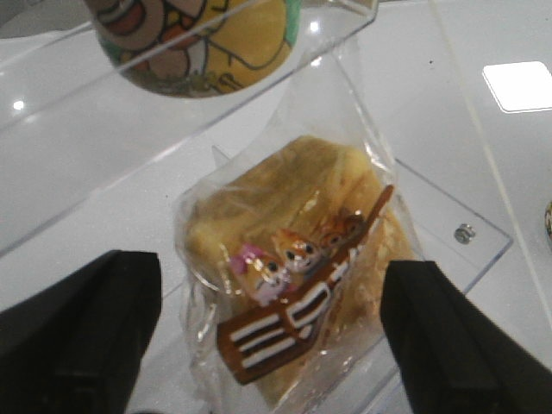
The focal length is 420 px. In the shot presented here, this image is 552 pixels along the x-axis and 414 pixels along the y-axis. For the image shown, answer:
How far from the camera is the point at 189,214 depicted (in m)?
0.12

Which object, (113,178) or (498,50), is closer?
(113,178)

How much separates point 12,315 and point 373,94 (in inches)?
14.93

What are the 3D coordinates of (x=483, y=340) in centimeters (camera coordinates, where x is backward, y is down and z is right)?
(-8.0, 2.9, 3.9)

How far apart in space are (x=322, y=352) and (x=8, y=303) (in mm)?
263

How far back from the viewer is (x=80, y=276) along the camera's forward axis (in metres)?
0.09

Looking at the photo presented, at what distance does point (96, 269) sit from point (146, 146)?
11.82 inches

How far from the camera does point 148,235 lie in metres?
0.33

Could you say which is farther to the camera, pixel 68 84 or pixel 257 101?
pixel 68 84

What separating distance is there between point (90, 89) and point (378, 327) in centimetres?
39.0

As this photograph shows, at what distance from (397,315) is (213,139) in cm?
30.4

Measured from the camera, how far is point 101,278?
94 millimetres

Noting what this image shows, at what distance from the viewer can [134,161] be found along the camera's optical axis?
370 millimetres

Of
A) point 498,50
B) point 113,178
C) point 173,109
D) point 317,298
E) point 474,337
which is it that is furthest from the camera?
point 498,50

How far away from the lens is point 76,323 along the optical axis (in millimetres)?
81

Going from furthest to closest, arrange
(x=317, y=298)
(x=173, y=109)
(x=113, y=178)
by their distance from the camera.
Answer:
(x=173, y=109) → (x=113, y=178) → (x=317, y=298)

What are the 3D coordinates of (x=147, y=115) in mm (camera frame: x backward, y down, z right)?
(-406, -69, -124)

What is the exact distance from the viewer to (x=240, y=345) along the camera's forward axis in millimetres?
96

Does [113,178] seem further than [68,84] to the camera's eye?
No

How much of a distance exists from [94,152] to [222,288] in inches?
12.55

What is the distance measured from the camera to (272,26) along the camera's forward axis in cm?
13.9

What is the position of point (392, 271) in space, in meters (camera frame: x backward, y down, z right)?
(-0.106, 0.021, 0.029)

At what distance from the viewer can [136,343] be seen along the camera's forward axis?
0.293 ft
